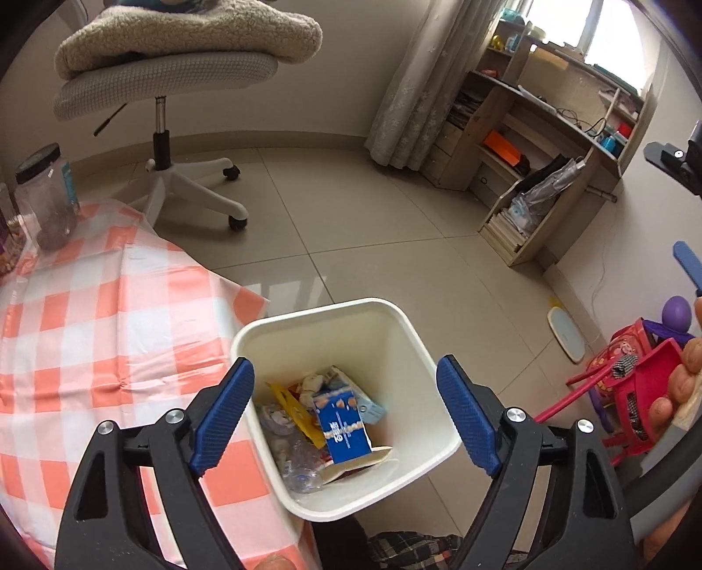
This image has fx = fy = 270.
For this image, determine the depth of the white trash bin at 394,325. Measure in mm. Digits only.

360

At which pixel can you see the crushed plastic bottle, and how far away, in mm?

300,465, 321 millimeters

